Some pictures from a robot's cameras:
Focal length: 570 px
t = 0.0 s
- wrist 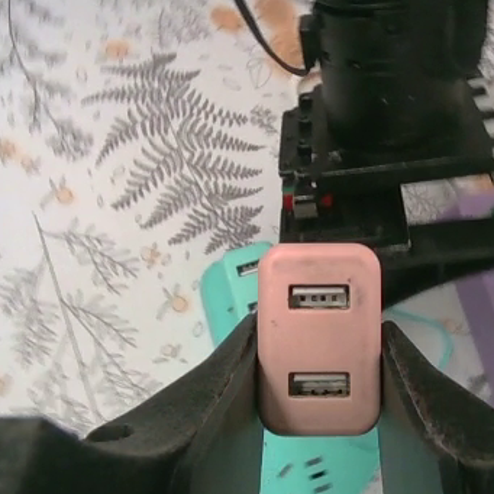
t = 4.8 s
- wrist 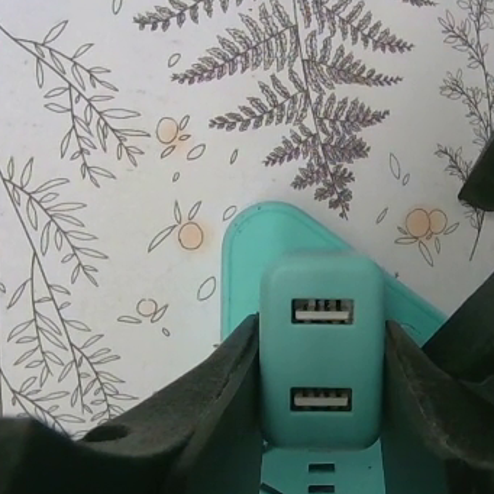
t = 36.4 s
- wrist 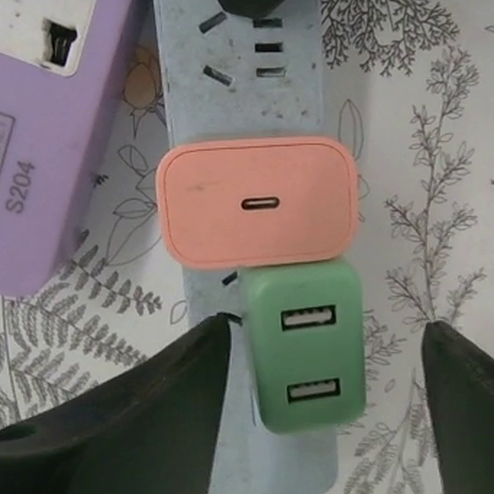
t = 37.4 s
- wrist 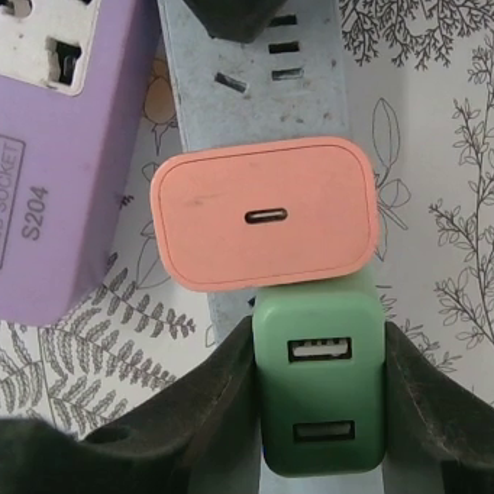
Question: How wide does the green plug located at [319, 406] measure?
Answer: About 2.5 cm.

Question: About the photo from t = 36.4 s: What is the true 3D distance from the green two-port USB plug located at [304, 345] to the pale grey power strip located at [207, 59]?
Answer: About 8.0 cm.

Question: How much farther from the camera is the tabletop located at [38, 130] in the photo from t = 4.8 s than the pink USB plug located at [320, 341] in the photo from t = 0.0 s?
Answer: 5.5 cm.

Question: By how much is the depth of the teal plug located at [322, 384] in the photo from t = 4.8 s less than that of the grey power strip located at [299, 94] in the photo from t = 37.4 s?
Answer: 2.9 cm.

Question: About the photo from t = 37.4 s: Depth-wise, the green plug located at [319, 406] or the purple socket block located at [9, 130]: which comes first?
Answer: The green plug.

